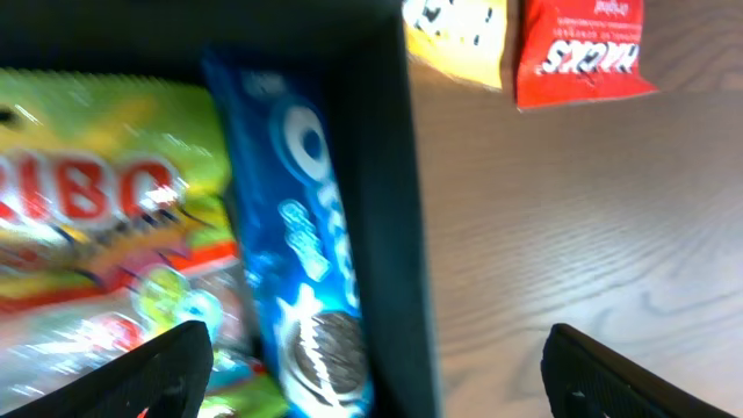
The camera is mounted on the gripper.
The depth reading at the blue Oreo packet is 145 mm.
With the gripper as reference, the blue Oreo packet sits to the left.
